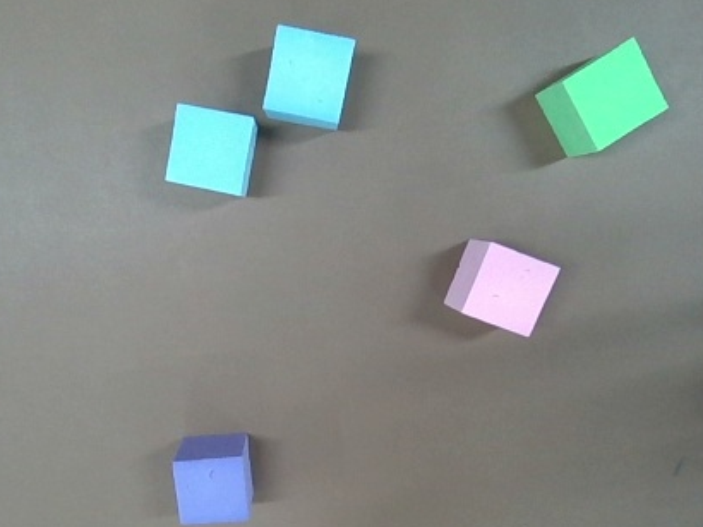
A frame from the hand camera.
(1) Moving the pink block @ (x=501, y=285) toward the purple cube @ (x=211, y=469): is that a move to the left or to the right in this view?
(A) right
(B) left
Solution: (B)
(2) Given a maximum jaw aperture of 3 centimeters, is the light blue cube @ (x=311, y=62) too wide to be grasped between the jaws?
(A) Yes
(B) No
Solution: (A)
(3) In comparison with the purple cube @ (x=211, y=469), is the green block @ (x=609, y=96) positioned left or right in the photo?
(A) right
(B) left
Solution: (A)
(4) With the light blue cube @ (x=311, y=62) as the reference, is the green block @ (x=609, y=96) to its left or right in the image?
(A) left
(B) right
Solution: (B)
